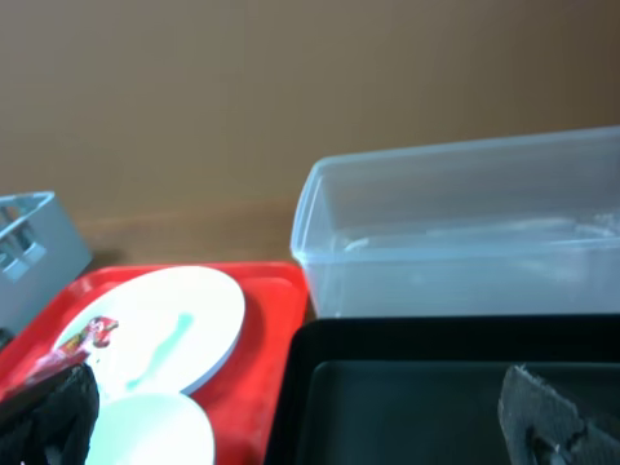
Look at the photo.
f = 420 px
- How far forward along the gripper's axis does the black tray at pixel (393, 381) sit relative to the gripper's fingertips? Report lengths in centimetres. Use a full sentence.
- The approach-axis offset between the TCP and the black tray at pixel (393, 381) is 17.4 centimeters.
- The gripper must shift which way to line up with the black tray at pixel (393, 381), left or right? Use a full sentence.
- To reach the black tray at pixel (393, 381), the hand has to go right.
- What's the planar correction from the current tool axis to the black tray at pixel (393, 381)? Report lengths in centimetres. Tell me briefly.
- Shift 7.2 centimeters to the right and 16.8 centimeters down.
